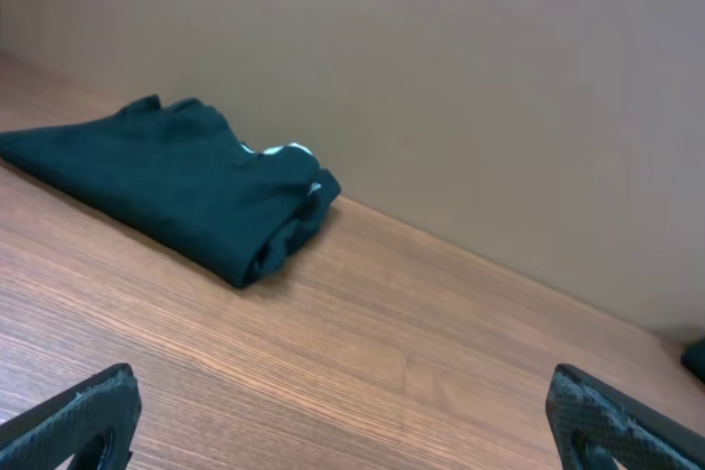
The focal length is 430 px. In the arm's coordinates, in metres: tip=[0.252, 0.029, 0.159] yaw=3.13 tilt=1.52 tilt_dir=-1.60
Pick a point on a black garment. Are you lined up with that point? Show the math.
Black garment: at (153, 163)
Where the gripper would land, going straight down: below the picture
Gap right in the picture ≈ -0.150 m
Gap up in the picture ≈ 0.332 m
Picture right, in the arm's axes = (cos(yaw), sin(yaw)) = (cos(3.13), sin(3.13)) = (-1.000, 0.012)
Picture up, in the arm's axes = (-sin(yaw), cos(yaw)) = (-0.012, -1.000)
Move = gap right * picture right + gap up * picture up = -0.150 * (-1.000, 0.012) + 0.332 * (-0.012, -1.000) = (0.146, -0.334) m
Target = tip + move = (0.252, 0.029) + (0.146, -0.334) = (0.398, -0.305) m
Distance to move = sqrt(0.146^2 + (-0.334)^2) = 0.365 m
Lined up (within 0.02 m)? 0.365 >= 0.02, so no
